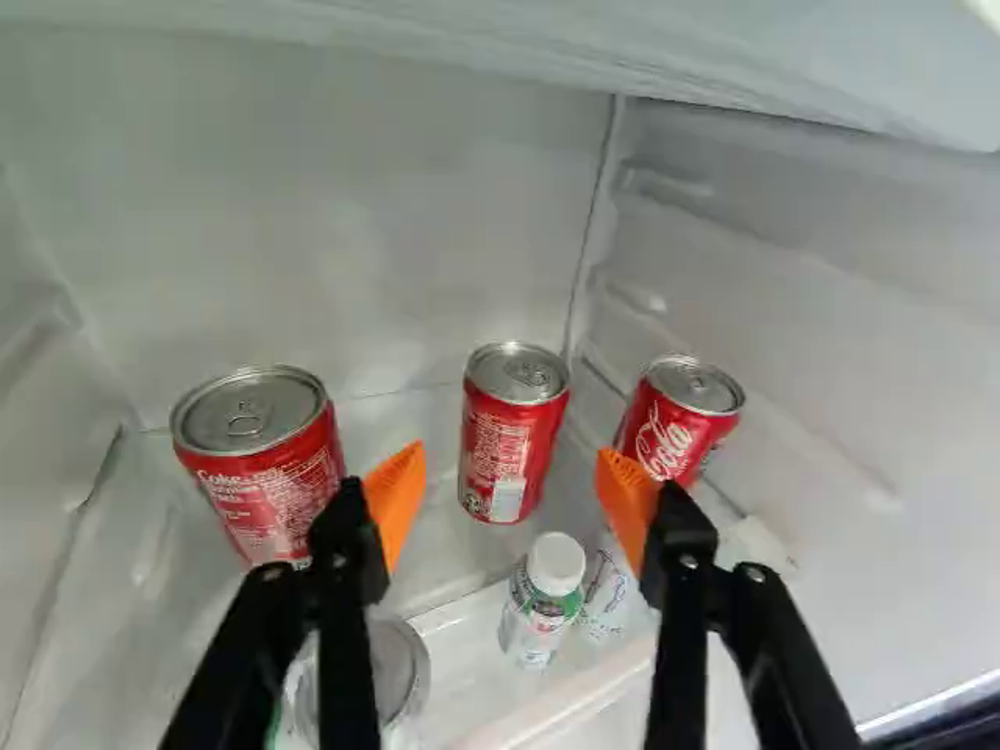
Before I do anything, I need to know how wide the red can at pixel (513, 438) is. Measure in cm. Around 5.1 centimetres, I'd say.
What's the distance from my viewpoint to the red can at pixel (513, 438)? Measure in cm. Roughly 18.9 centimetres.
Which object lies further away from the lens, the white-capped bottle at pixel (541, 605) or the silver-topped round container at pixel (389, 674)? The white-capped bottle is deeper.
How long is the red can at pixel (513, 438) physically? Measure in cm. Maybe 11.0 centimetres.
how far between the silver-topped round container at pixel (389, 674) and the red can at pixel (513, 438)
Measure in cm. About 13.0 centimetres apart.
